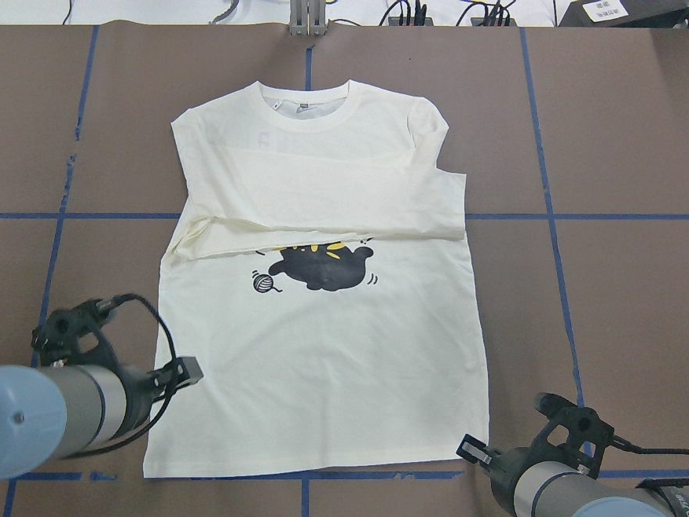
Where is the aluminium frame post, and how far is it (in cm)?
(307, 17), 99.0 cm
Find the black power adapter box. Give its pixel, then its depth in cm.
(617, 13), 111.8 cm
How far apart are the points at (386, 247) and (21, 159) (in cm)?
63.5
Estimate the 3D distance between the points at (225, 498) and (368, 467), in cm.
20.0
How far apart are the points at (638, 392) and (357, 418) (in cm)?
41.4
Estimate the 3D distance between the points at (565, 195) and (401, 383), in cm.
43.2
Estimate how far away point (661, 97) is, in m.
0.99
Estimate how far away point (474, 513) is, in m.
0.74
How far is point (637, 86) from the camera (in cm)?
100.2
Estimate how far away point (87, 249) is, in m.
0.87
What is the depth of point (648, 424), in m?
0.79
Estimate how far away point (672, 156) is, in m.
0.95
